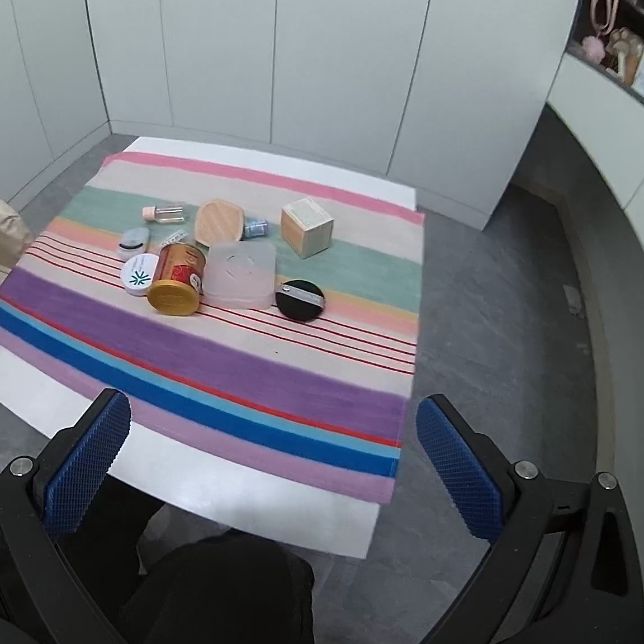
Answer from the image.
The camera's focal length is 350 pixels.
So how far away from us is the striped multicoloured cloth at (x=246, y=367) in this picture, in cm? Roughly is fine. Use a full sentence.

In camera coordinates, the striped multicoloured cloth at (x=246, y=367) has a depth of 34 cm.

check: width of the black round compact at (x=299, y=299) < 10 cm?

Yes

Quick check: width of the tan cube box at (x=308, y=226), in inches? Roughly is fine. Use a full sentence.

Measured across, the tan cube box at (x=308, y=226) comes to 3 in.

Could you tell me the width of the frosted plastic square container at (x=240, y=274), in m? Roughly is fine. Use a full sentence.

The breadth of the frosted plastic square container at (x=240, y=274) is about 0.08 m.

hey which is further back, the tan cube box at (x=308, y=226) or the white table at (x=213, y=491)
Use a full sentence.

Of the tan cube box at (x=308, y=226) and the white table at (x=213, y=491), the camera is farther from the tan cube box.

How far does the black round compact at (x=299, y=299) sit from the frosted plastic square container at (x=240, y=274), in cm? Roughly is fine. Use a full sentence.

The black round compact at (x=299, y=299) lies at a distance from the frosted plastic square container at (x=240, y=274) of about 7 cm.

